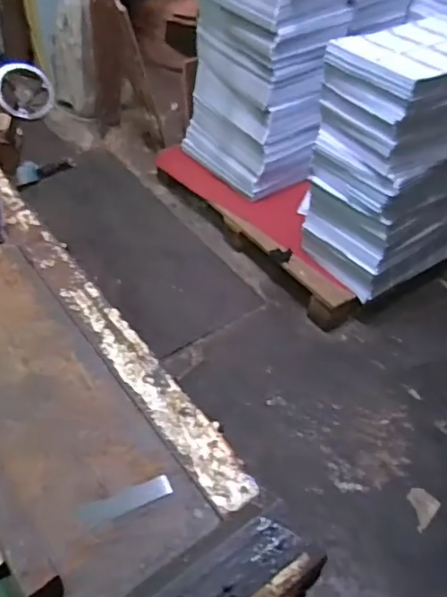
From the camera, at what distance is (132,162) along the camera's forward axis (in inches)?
107.09

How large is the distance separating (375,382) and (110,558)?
53.21 inches

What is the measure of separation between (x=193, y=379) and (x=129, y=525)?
112.5 cm

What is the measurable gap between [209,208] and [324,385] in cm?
94.4

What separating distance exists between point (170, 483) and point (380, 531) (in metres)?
0.98

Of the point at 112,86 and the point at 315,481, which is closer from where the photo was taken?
the point at 315,481

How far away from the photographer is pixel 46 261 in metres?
0.93

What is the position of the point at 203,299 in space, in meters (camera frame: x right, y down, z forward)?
(-0.069, 0.001, 1.912)

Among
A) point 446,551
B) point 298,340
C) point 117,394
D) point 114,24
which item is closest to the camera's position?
point 117,394

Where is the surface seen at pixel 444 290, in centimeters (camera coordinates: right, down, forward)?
(84.6, -3.4, 215.3)

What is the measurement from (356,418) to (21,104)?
123.7 cm

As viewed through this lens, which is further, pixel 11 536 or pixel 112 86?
pixel 112 86

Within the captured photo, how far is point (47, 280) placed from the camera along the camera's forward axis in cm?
89.8

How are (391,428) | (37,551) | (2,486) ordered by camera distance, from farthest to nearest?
(391,428) → (2,486) → (37,551)

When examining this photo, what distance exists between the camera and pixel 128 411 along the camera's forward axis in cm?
73.5

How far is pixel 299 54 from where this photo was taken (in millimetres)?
1881

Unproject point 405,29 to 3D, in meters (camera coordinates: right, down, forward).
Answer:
(0.567, -0.841, 1.718)

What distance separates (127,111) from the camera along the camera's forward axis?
2.66m

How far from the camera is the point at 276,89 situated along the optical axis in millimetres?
1926

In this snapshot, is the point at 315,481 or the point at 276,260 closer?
the point at 315,481

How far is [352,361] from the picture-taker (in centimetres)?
187.7

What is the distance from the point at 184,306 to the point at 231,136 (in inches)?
30.38

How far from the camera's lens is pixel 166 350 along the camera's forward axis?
5.934 feet
